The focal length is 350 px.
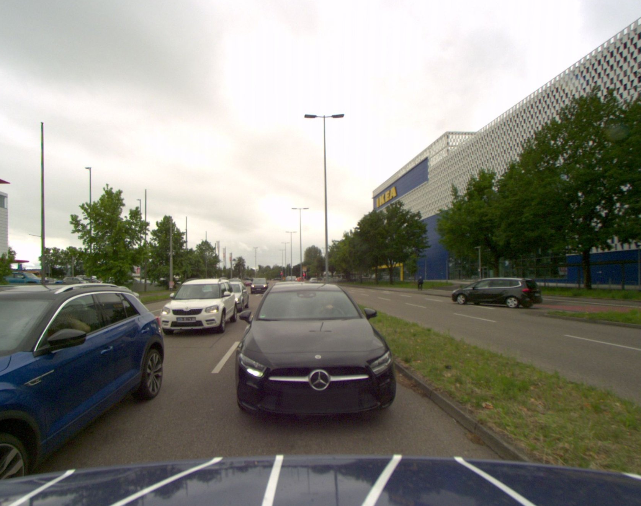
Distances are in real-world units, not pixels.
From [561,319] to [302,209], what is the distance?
41.9m

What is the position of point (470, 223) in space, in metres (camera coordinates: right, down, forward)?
(16.46, -3.15, 42.10)

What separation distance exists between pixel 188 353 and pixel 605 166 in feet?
112

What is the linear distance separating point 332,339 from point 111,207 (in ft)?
109

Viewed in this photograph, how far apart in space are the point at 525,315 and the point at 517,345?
9.25 m

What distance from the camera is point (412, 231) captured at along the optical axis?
6414cm

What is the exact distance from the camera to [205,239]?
73455mm

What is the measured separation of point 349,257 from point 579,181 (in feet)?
166

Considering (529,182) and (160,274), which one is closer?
(529,182)

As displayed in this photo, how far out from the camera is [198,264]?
58796 mm

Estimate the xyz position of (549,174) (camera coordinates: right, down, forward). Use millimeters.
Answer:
(17972, -6066, 30942)

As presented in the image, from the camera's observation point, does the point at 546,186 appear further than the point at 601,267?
No

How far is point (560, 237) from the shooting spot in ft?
105

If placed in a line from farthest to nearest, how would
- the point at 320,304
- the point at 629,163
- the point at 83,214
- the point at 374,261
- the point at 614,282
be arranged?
the point at 374,261
the point at 614,282
the point at 83,214
the point at 629,163
the point at 320,304

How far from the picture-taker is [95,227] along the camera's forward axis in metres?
29.4

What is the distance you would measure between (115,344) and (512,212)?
118 feet

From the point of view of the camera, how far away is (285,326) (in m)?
5.69

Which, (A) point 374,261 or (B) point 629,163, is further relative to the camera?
(A) point 374,261

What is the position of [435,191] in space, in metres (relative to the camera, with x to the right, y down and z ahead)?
(25.58, -13.84, 85.12)

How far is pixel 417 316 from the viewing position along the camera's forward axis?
48.2 ft

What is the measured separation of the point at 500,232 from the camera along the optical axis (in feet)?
125

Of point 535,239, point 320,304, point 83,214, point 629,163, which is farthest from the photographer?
point 535,239

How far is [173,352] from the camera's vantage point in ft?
25.2
